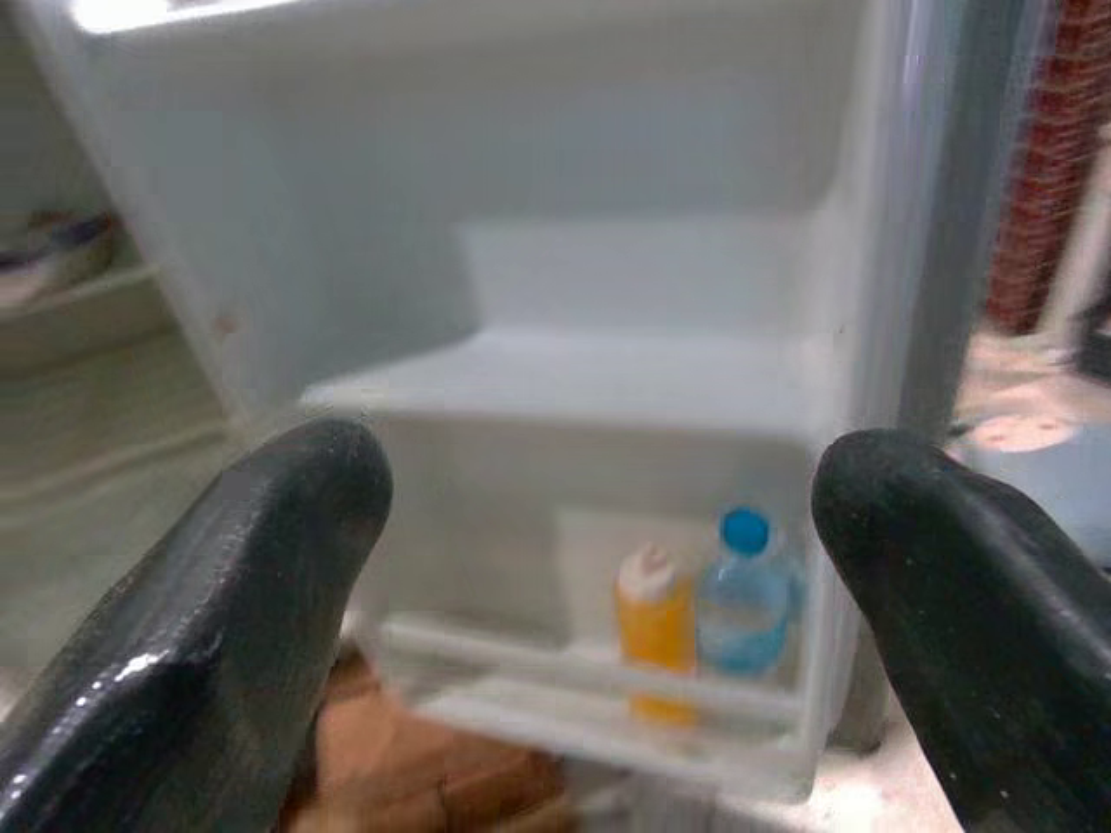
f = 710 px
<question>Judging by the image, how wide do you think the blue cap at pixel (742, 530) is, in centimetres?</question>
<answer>2.8 centimetres</answer>
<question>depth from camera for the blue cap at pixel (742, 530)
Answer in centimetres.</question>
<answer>41.0 centimetres</answer>
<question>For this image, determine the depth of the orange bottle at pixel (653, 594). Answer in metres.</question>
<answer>0.471 metres</answer>
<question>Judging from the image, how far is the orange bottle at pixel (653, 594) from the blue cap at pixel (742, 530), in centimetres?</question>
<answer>9.2 centimetres</answer>
